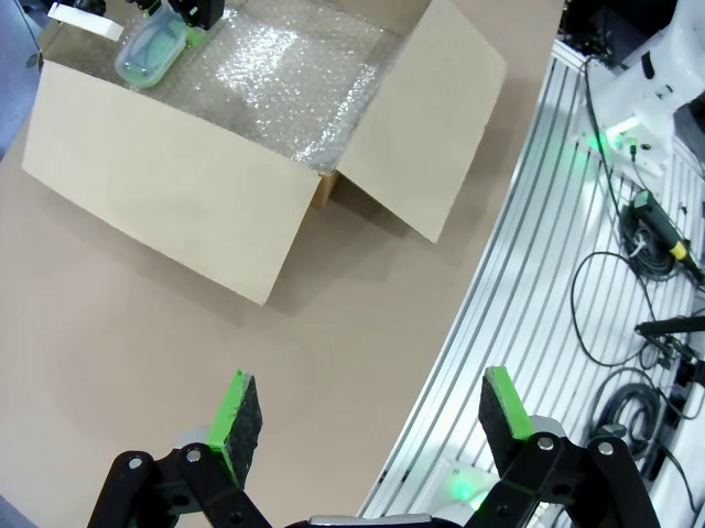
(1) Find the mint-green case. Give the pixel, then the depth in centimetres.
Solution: (150, 54), 37 cm
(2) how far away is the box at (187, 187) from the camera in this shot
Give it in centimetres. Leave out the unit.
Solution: 32
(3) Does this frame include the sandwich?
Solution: no
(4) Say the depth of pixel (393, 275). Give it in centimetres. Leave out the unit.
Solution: 40
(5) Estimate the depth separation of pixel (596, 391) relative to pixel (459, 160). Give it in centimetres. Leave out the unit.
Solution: 21
